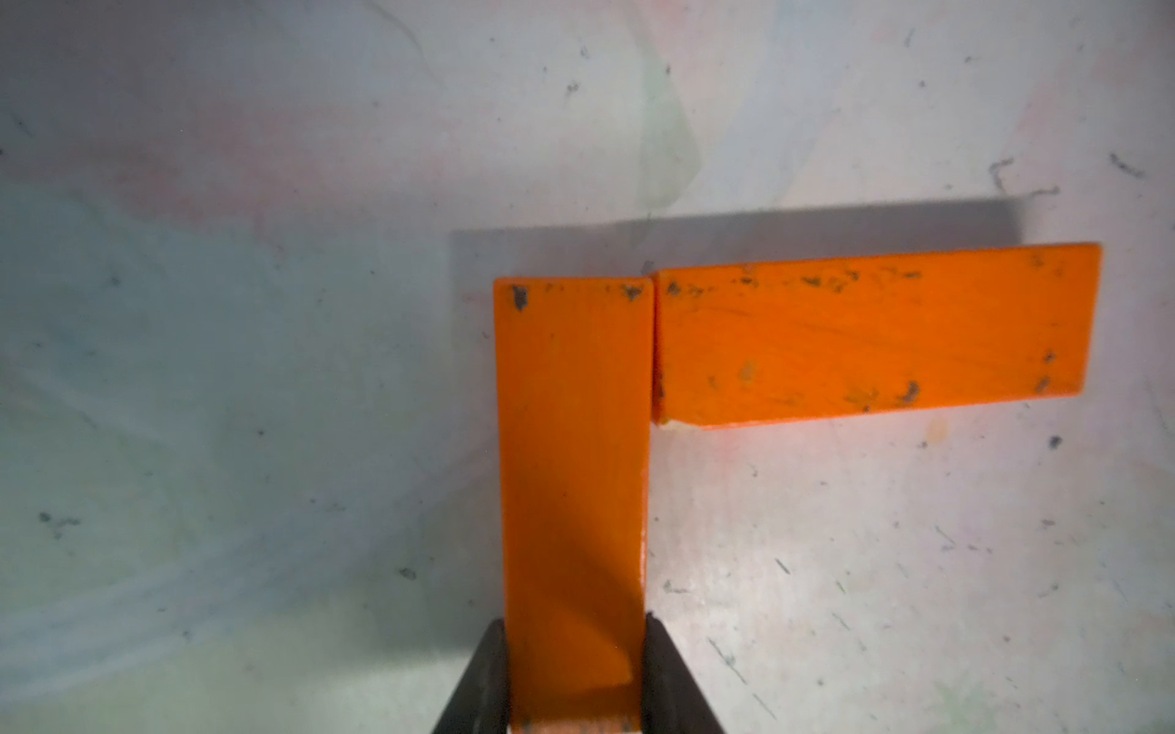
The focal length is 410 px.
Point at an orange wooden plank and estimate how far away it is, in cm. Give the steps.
Pixel: (891, 332)
Edges: (872, 257), (882, 410)
Apparent size = sqrt((882 - 872)^2 + (410 - 257)^2) = 153 px
Physical size: about 2.7 cm
Depth = focal length * physical size / apparent size = 410 * 2.7 / 153 = 7.2 cm
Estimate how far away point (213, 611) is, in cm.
9.0
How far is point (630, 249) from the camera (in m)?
0.084
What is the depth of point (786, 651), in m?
0.103
